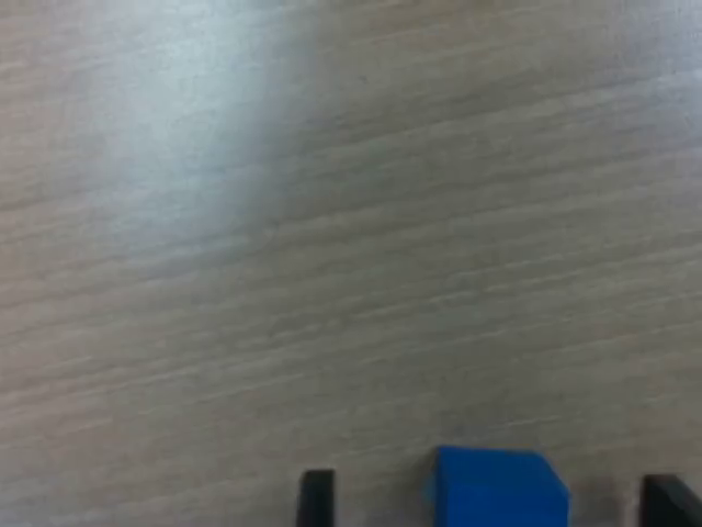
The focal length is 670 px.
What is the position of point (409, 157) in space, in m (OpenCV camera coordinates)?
(0.015, -0.027, 0.168)

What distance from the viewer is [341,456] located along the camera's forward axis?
169mm

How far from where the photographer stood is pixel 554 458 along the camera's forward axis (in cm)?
16.6

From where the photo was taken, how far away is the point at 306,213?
16.9cm

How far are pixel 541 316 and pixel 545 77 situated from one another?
59 mm

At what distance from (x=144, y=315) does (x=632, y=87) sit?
0.438 ft

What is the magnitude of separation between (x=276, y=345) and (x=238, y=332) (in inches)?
0.41

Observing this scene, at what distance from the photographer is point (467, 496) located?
14.1 centimetres

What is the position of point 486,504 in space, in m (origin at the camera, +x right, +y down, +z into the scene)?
(0.028, 0.050, 0.141)

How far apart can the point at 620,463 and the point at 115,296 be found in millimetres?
132

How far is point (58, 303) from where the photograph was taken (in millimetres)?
172

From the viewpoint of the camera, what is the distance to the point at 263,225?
17.0 centimetres

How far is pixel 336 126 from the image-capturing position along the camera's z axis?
169 millimetres

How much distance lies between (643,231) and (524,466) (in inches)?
2.50

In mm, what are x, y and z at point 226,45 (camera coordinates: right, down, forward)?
(-31, -55, 170)

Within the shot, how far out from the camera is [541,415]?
0.545ft

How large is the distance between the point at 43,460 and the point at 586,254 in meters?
0.15

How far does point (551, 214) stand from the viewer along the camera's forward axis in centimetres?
16.6
